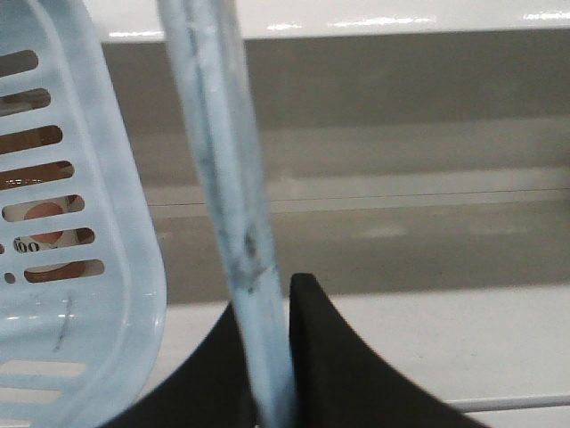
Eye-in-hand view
**How far does the surface at (511,308) lie from the point of view of this shot (cm)? Just the number.**
42.5

**Which of the two, the surface at (58,408) or the surface at (343,124), is further from the camera?**
surface at (343,124)

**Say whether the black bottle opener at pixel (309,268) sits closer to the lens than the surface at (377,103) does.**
Not found.

**At which pixel can you see the basket, and how far away, in cm?**
(80,294), 24.9 cm

